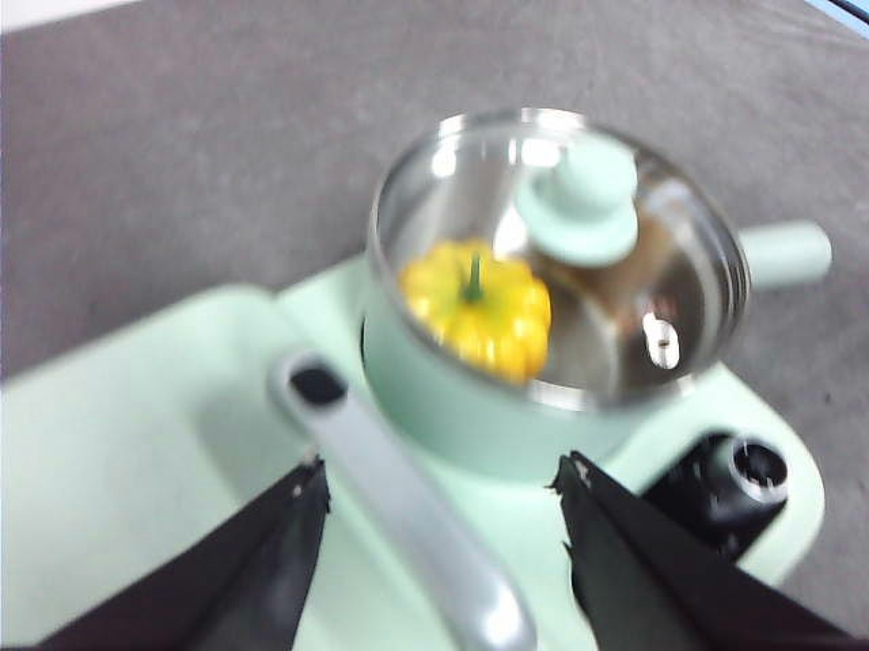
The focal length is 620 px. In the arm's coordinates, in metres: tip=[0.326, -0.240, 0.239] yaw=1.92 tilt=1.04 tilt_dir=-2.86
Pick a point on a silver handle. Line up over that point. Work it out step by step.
Silver handle: at (484, 610)
Where the gripper would land: (410, 626)
Gap right in the picture ≈ 0.022 m
Gap up in the picture ≈ -0.002 m
Picture right, in the arm's axes = (cos(yaw), sin(yaw)) = (cos(1.92), sin(1.92)) = (-0.342, 0.940)
Picture up, in the arm's axes = (-sin(yaw), cos(yaw)) = (-0.940, -0.342)
Move = gap right × picture right + gap up × picture up = 0.022 × (-0.342, 0.940) + (-0.002) × (-0.940, -0.342) = (-0.006, 0.021) m
Goal = tip + move = (0.326, -0.240) + (-0.006, 0.021) = (0.320, -0.219) m
Distance to move = √((-0.006)² + 0.021²) = 0.022 m
Already lined up (within 0.02 m)? 0.022 ≥ 0.02, so no
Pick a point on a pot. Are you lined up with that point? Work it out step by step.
Pot: at (439, 197)
Where the gripper would land: (410, 626)
Gap right in the picture ≈ 0.005 m
Gap up in the picture ≈ 0.181 m
Picture right, in the arm's axes = (cos(yaw), sin(yaw)) = (cos(1.92), sin(1.92)) = (-0.342, 0.940)
Picture up, in the arm's axes = (-sin(yaw), cos(yaw)) = (-0.940, -0.342)
Move = gap right × picture right + gap up × picture up = 0.005 × (-0.342, 0.940) + 0.181 × (-0.940, -0.342) = (-0.172, -0.057) m
Goal = tip + move = (0.326, -0.240) + (-0.172, -0.057) = (0.154, -0.297) m
Distance to move = √((-0.172)² + (-0.057)²) = 0.181 m
Lined up (within 0.02 m)? 0.181 ≥ 0.02, so no
